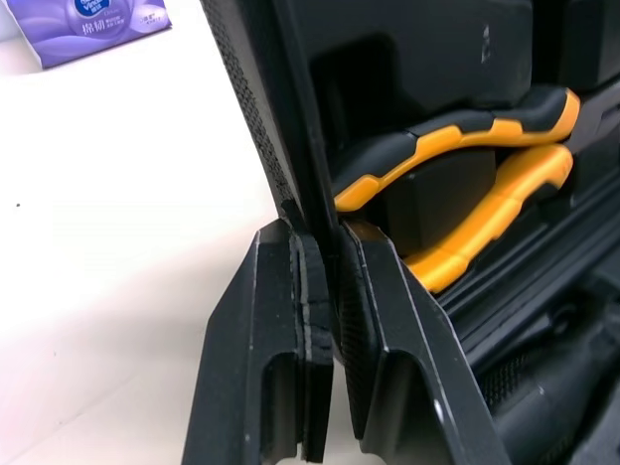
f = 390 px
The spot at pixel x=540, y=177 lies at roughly 0.115 meters from the camera.
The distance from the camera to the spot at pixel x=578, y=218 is 0.134 meters.
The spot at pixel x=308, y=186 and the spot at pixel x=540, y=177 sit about 0.080 meters from each other.
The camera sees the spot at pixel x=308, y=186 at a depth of 0.076 meters.
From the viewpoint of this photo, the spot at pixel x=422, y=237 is 0.103 meters away.
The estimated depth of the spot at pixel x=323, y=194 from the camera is 0.077 meters.
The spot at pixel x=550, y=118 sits 0.112 meters from the camera.
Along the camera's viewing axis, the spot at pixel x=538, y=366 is 0.107 meters out.
